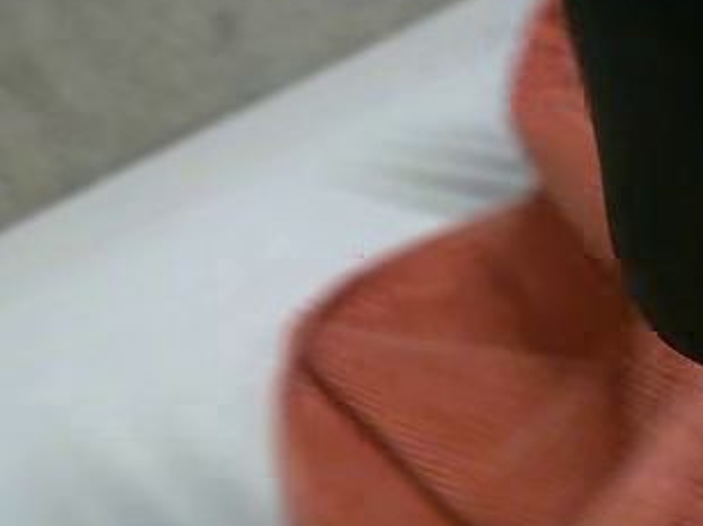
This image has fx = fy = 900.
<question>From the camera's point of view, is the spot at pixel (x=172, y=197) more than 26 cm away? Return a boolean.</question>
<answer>True</answer>
